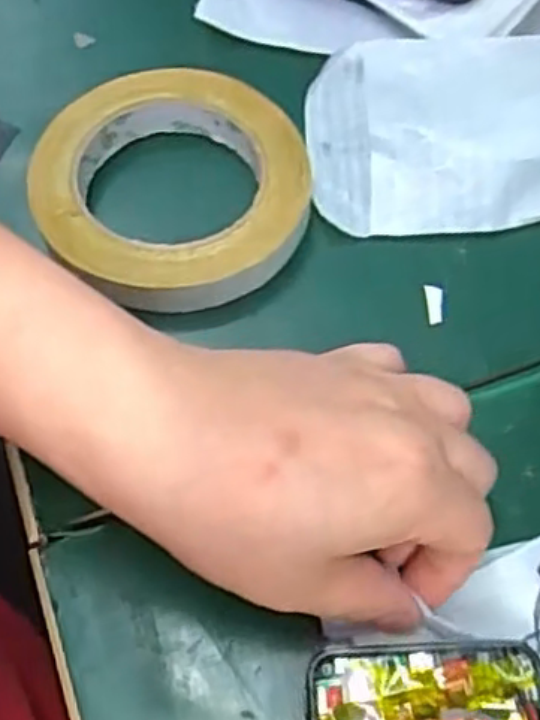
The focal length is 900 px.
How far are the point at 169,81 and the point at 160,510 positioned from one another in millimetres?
225

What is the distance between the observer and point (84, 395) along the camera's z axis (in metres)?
0.24

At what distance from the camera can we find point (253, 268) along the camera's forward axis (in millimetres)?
357

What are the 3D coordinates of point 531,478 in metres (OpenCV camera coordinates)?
(0.095, 0.043, 0.325)

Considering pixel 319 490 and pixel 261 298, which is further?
pixel 261 298

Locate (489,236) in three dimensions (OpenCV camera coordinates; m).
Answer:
(0.092, -0.052, 0.378)

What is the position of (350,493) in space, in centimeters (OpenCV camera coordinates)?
(2.2, 3.7, 24.5)

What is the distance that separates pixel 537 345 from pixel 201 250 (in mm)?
138

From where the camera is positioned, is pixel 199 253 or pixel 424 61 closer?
pixel 199 253

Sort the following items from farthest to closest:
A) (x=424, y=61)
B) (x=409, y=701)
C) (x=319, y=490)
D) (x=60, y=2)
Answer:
(x=60, y=2)
(x=424, y=61)
(x=409, y=701)
(x=319, y=490)

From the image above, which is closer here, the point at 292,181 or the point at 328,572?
the point at 328,572

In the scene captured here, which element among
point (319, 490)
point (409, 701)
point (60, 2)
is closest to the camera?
point (319, 490)

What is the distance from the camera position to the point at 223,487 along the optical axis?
24.0 cm

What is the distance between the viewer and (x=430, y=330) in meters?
0.36

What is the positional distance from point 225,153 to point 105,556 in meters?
0.19

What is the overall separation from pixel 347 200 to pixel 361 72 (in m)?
0.07

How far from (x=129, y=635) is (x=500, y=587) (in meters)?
0.13

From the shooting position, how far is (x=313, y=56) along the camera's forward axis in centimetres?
42.8

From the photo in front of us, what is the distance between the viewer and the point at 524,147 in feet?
1.22

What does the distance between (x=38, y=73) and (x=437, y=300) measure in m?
0.22

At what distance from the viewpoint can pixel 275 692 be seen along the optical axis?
29.5 centimetres

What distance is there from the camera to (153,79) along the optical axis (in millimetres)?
399

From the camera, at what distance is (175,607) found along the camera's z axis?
0.31 m
